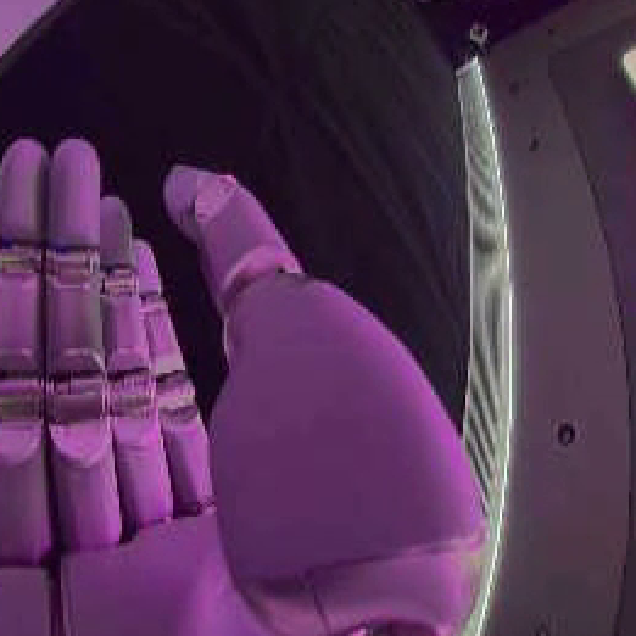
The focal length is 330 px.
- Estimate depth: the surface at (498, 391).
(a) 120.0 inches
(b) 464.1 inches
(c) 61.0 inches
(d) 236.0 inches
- (c) 61.0 inches
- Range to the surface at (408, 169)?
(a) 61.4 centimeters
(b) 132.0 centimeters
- (b) 132.0 centimeters
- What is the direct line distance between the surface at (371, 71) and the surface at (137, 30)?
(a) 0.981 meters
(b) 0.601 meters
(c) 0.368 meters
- (a) 0.981 meters
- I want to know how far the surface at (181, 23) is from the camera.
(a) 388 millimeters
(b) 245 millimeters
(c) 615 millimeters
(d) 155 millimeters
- (c) 615 millimeters
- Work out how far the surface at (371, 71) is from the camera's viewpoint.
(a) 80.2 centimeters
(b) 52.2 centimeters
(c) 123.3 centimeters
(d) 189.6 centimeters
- (c) 123.3 centimeters
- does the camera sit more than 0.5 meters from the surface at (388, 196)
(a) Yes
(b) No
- (a) Yes
